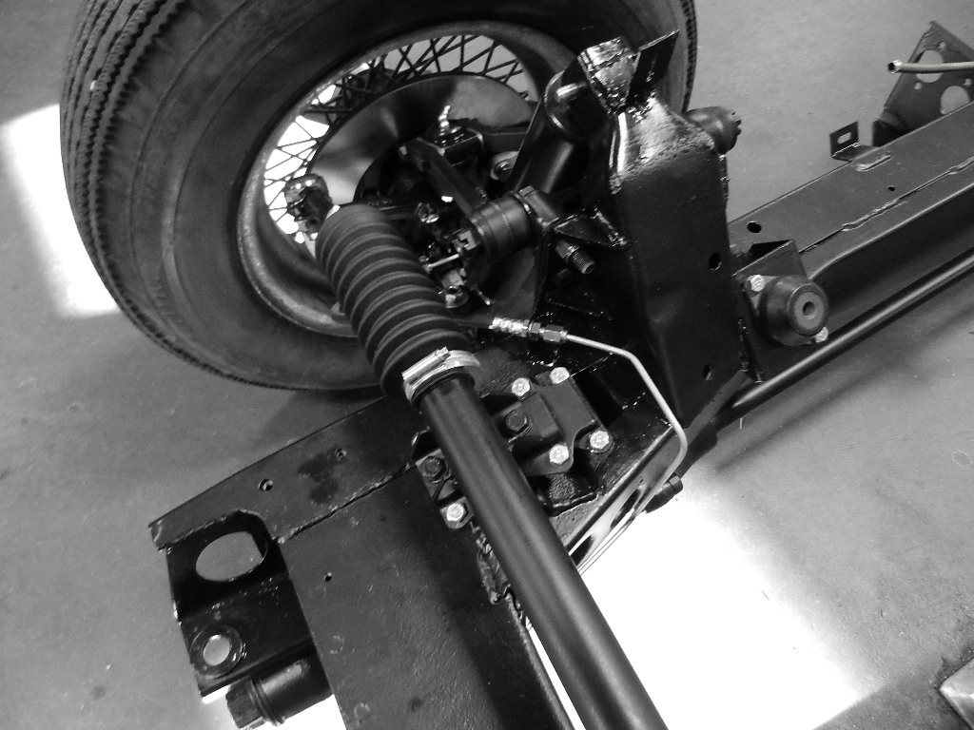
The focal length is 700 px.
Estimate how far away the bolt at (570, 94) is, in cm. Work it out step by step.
Edge pixels: (554, 96), (583, 87)
Physical span ≈ 2.2 cm
Span in pixels = √((583 − 554)² + (96 − 87)²) = 30 px
Depth = focal length × physical span ÷ span in pixels = 700 × 2.2 ÷ 30 = 51.3 cm
